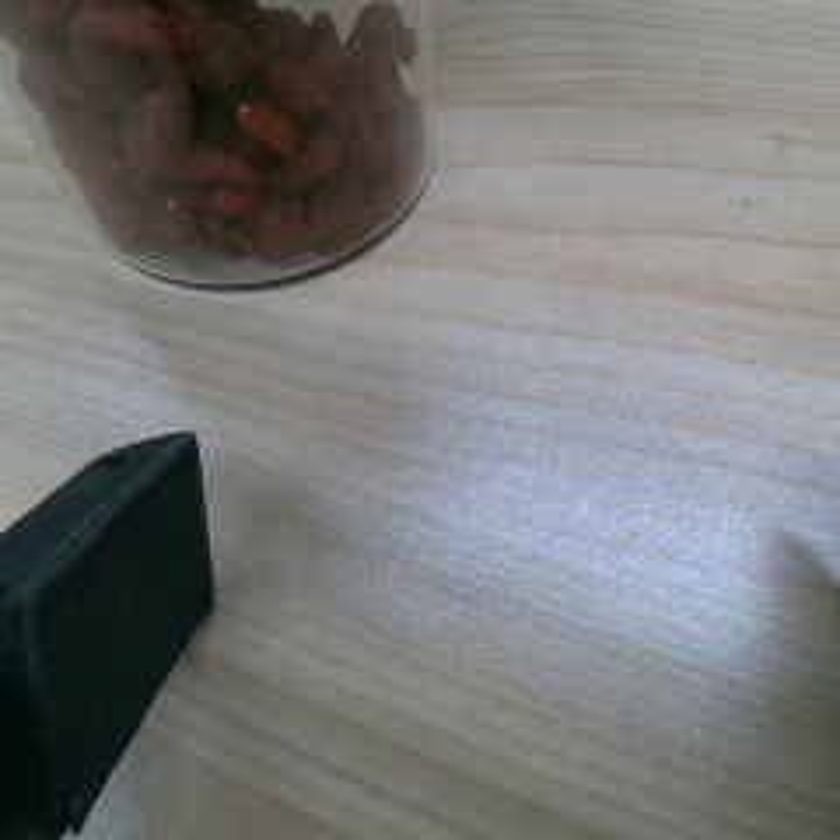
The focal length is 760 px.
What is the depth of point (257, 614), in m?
0.098
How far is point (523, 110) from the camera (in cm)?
14.4
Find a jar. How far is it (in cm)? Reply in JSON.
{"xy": [222, 113], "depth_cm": 9.8}
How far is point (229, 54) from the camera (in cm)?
9.2
